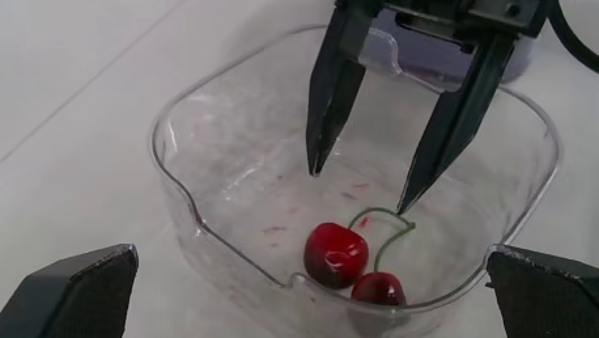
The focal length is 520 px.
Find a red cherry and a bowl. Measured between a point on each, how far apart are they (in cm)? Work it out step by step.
Red cherry: at (335, 249), depth ≈ 24.6 cm
Bowl: at (245, 199), depth ≈ 29.0 cm
Gap across the image ≈ 5.2 cm
Depth gap = 29.0 - 24.6 = 4.4 cm
Distance = √(gap across the image² + depth gap²) = √(5.2² + 4.4²) = 6.8 cm
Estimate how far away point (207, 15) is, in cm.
42.3
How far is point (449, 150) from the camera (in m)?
0.19
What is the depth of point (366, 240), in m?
0.27
